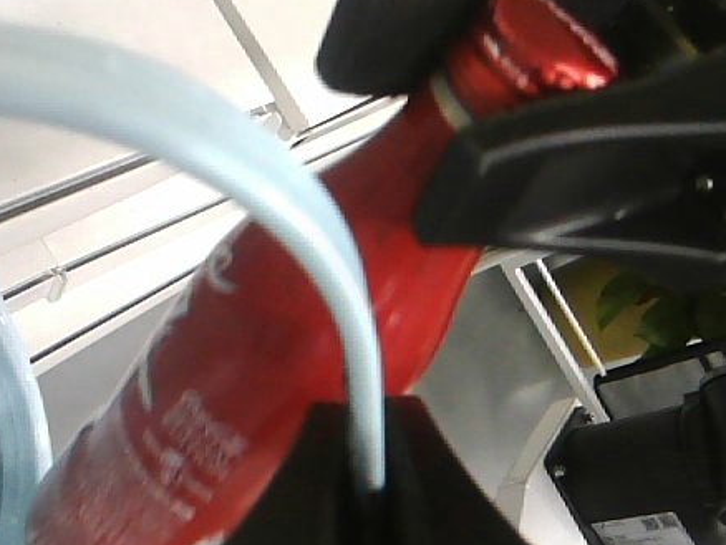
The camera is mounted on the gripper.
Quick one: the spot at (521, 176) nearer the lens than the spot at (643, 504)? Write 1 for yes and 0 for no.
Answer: 1
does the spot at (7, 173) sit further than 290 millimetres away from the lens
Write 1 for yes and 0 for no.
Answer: 1
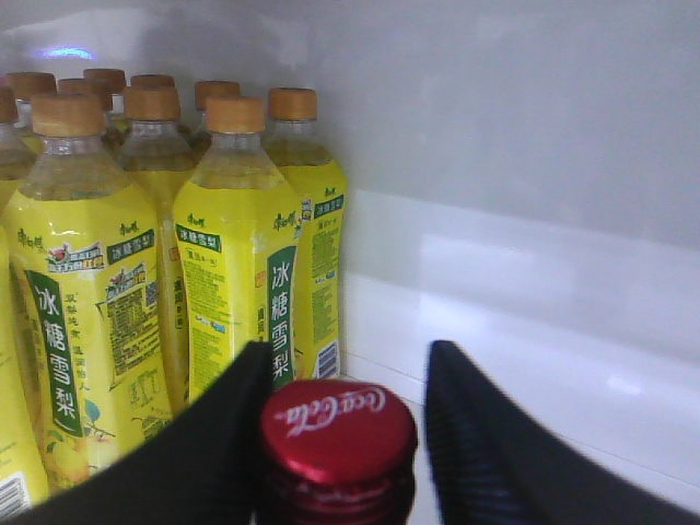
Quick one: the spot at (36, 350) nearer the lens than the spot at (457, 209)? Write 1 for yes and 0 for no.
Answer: 1
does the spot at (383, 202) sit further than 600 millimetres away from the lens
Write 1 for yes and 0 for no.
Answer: 0
